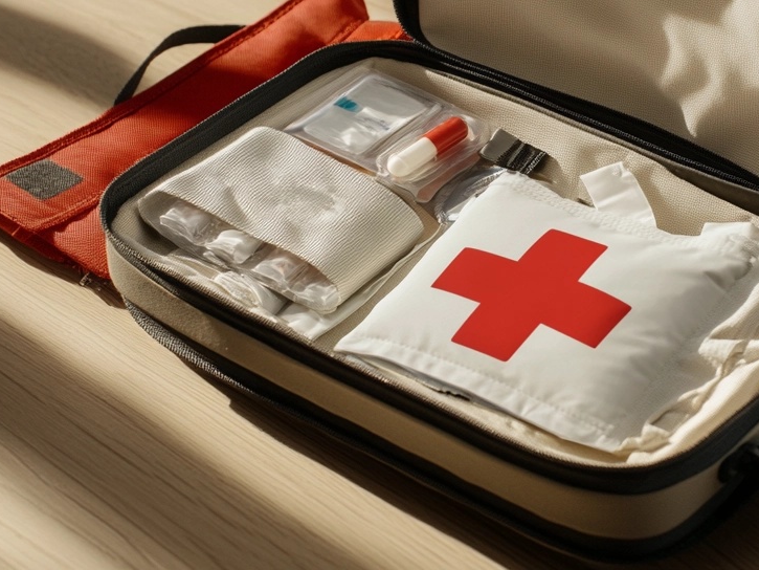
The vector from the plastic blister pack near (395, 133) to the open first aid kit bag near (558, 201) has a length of 3 inches.
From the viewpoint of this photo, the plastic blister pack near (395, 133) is 31 inches away.
